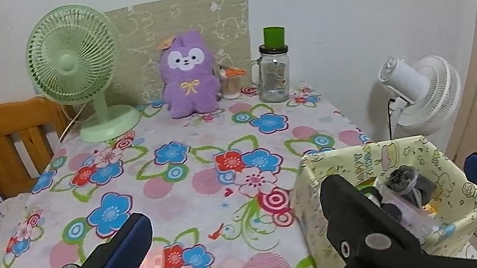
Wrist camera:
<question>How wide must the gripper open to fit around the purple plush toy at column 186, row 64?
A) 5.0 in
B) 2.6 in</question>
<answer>A</answer>
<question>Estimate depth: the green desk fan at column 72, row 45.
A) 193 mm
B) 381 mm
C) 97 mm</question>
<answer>B</answer>
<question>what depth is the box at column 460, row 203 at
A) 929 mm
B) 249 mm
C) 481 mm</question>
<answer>B</answer>
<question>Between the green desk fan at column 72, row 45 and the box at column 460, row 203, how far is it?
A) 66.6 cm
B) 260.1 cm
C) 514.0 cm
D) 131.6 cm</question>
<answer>A</answer>
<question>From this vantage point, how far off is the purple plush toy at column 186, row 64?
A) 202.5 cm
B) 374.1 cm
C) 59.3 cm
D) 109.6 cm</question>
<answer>C</answer>
